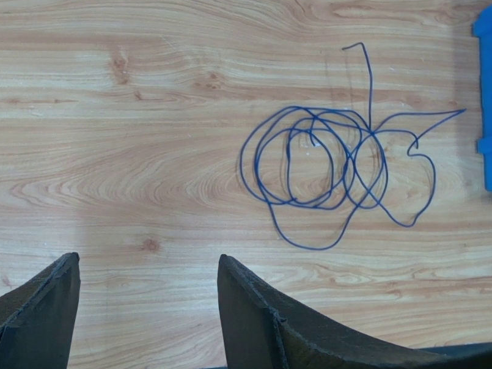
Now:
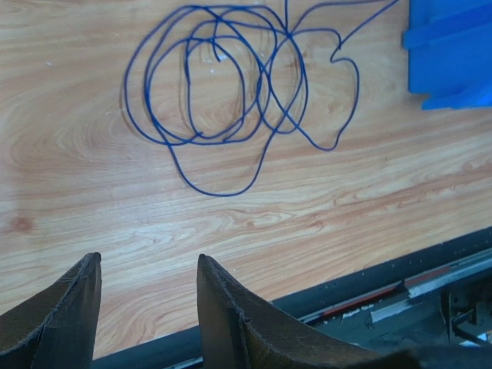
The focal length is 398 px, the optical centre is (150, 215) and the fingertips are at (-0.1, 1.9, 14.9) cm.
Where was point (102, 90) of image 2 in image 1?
[224, 158]
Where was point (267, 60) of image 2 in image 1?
[353, 149]
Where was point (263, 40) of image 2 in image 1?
[350, 135]
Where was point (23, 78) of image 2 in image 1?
[171, 143]
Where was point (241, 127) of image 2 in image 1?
[328, 198]
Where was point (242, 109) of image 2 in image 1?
[330, 185]
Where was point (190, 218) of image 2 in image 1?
[281, 265]
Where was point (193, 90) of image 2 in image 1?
[292, 165]
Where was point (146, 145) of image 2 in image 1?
[252, 202]
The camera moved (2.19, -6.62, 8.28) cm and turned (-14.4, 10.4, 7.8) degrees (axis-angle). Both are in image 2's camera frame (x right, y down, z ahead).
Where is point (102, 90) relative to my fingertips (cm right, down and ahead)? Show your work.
Same point in image 1: (224, 158)
Lens distortion: small
With the camera's turn undone = (224, 158) rotated by (14.4, -10.4, -7.8) degrees = (137, 46)
Shift in y = 46 − 90 = -44 px
Pixels from centre = 46 − 215 = -169 px
Depth = (focal length × move down − pixels from centre × move ahead) ÷ shift = (398 × (-6.62) − (-169) × 8.28) ÷ (-44) = (-2634.76 − (-1399.32)) ÷ (-44) = -1235.44 ÷ (-44) = 28.1 cm
Right of the camera = (x − centre x) × depth ÷ focal length = (102 − 150) × 28.1 ÷ 398 = -3.4 cm
Down from the camera = (y − centre y) × depth ÷ focal length = (90 − 215) × 28.1 ÷ 398 = -8.8 cm
From the fingertips = (right, down, depth) − fingertips = (-3.4, -8.8, 28.1) − (-0.1, 1.9, 14.9) = (-3.3, -10.7, 13.2) cm
Is that point where the fingertips would close? no
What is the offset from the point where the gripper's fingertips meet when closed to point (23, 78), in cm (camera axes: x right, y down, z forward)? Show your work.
Same point in image 1: (171, 143)
Lens distortion: small
With the camera's turn undone = (171, 143) rotated by (14.4, -10.4, -7.8) degrees = (79, 34)
Shift in x = 79 − 23 = 56 px
Pixels from centre = 79 − 150 = -71 px
Depth = (focal length × move right − pixels from centre × move ahead) ÷ shift = (398 × 2.19 − (-71) × 8.28) ÷ 56 = (871.62 − (-587.88)) ÷ 56 = 1459.5 ÷ 56 = 26.1 cm
Right of the camera = (x − centre x) × depth ÷ focal length = (23 − 150) × 26.1 ÷ 398 = -8.3 cm
Down from the camera = (y − centre y) × depth ÷ focal length = (78 − 215) × 26.1 ÷ 398 = -9.0 cm
From the fingertips = (right, down, depth) − fingertips = (-8.3, -9.0, 26.1) − (-0.1, 1.9, 14.9) = (-8.2, -10.9, 11.2) cm
Is that point where the fingertips would close? no
